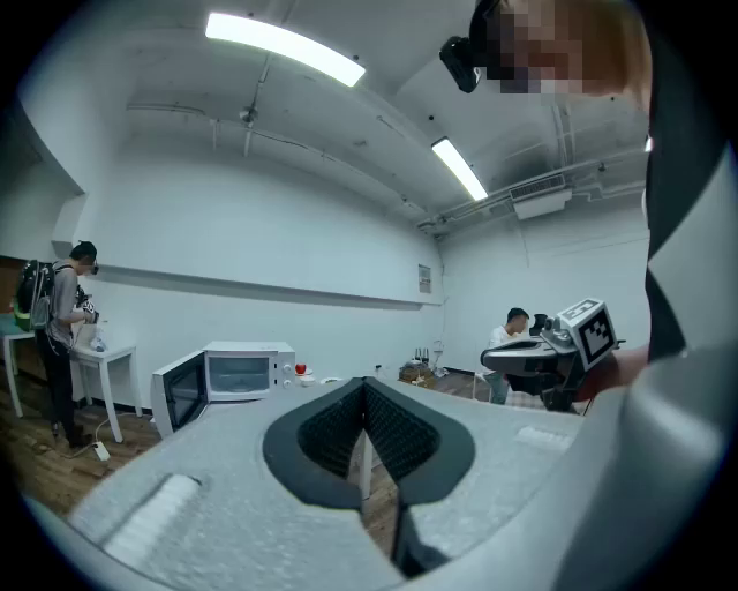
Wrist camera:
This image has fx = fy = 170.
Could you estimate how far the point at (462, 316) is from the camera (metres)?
Roughly 3.29 m from the viewpoint.
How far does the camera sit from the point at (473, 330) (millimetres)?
Close to 3060 mm.
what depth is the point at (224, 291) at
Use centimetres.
156 cm from the camera.
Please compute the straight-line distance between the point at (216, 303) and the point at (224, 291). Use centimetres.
That's roughly 15 cm.
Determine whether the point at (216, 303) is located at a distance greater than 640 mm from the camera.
Yes
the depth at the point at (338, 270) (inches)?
It's about 90 in away.
